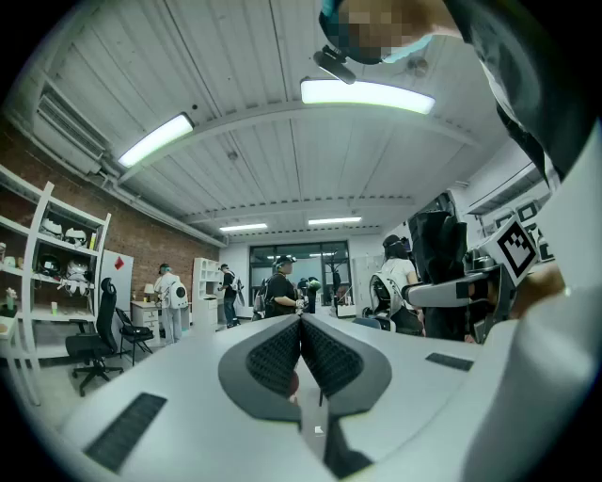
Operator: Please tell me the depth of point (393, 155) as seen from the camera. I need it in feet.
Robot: 5.9ft
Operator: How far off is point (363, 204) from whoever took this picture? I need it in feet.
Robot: 9.8ft
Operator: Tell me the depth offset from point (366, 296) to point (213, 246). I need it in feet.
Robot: 2.7ft
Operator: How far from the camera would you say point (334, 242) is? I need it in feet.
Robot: 16.4ft
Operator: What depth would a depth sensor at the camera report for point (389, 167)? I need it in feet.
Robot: 6.8ft
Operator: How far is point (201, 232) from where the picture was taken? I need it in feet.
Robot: 11.6ft
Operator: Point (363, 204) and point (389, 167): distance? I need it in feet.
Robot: 3.4ft
